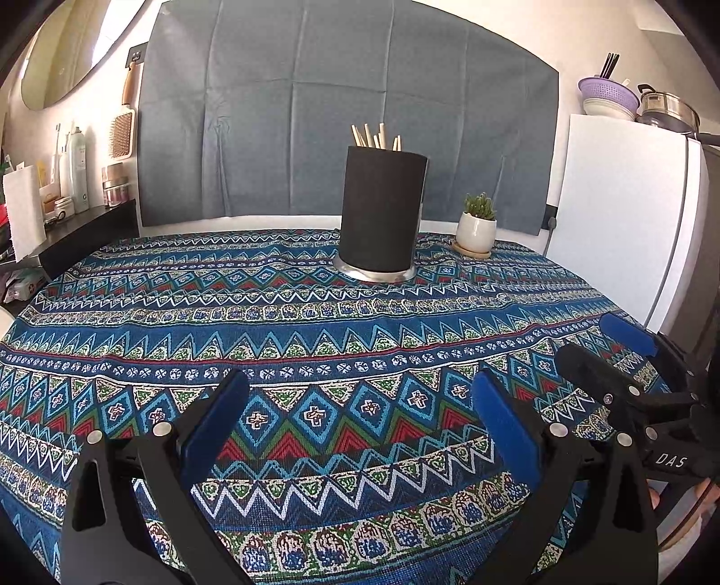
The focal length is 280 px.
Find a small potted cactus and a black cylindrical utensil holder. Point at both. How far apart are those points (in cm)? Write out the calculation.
Small potted cactus: at (476, 228), depth ≈ 47.5 cm
Black cylindrical utensil holder: at (383, 181), depth ≈ 30.2 cm
Difference in the image plane ≈ 19.0 cm
Depth difference = 47.5 - 30.2 = 17.3 cm
Straight-line distance = √(difference in the image plane² + depth difference²) = √(19.0² + 17.3²) = 25.7 cm
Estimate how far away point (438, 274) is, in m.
0.394
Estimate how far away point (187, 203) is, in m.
0.529
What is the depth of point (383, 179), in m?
0.300
